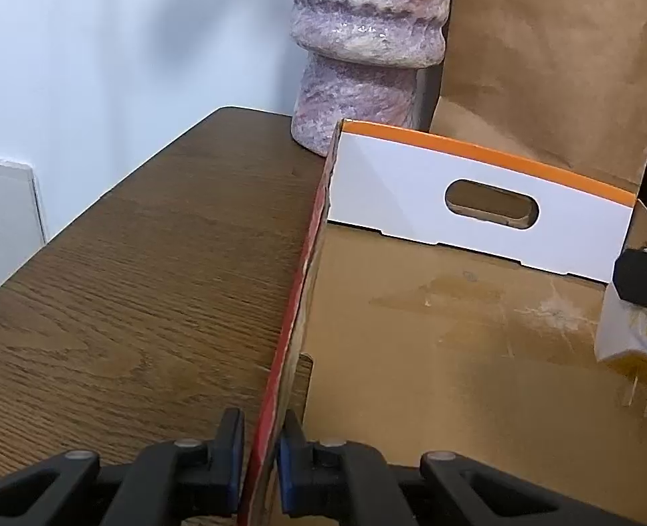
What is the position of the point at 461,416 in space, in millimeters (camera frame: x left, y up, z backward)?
(-69, -73, -229)

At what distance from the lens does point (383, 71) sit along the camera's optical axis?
392mm

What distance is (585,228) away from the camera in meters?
0.326

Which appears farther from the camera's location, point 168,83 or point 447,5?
point 168,83

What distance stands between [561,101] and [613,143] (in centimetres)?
6.1

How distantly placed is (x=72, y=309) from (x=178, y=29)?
40.2cm

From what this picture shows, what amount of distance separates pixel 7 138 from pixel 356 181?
2.121 feet

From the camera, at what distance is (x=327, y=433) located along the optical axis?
21.2cm

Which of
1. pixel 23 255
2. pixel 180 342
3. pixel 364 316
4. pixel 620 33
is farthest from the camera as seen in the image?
pixel 23 255

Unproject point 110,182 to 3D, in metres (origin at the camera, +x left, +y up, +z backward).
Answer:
(0.303, 0.121, -0.671)

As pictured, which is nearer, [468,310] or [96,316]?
[96,316]

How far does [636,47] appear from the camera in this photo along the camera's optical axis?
13.62 inches

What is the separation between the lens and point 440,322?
0.927 feet

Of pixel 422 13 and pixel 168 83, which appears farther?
pixel 168 83

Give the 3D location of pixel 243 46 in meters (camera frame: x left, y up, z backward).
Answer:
(0.083, 0.242, -0.517)

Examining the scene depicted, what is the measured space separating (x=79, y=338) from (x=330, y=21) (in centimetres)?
29.0

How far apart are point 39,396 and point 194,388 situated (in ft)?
0.249

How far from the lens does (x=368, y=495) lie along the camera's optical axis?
0.077m

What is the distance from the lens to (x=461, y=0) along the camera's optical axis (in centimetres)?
39.0

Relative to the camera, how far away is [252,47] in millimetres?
515

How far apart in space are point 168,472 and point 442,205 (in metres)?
0.281

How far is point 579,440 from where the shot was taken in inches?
8.81

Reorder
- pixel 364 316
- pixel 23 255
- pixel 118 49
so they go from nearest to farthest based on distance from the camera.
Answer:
pixel 364 316, pixel 118 49, pixel 23 255
